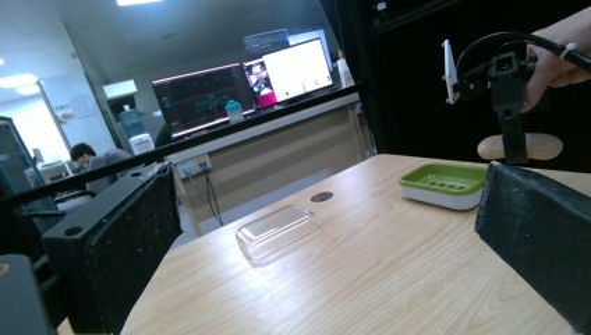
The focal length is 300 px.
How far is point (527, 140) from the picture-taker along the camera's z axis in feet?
1.208

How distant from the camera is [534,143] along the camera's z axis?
1.194 feet

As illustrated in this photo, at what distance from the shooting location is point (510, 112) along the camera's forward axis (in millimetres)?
348
